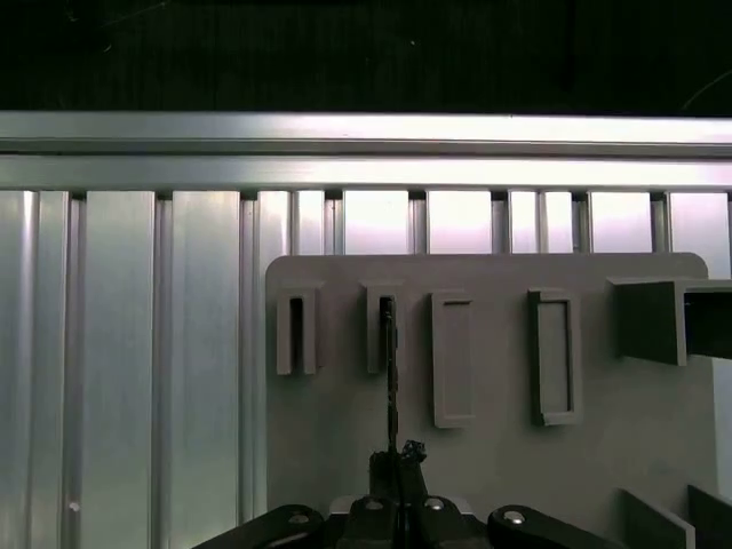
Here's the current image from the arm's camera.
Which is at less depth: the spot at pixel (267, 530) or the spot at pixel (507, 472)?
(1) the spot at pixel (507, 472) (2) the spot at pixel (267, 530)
(2)
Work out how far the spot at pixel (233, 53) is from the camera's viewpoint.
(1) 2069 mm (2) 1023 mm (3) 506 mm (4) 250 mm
(2)
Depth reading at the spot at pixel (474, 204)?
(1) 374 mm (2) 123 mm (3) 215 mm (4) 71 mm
(3)
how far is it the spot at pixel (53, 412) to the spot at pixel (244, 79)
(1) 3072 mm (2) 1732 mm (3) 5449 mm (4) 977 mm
(4)
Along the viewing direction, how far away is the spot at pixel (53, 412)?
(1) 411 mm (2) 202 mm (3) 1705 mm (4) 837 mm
(2)
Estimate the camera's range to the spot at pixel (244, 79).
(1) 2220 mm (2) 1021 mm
(2)
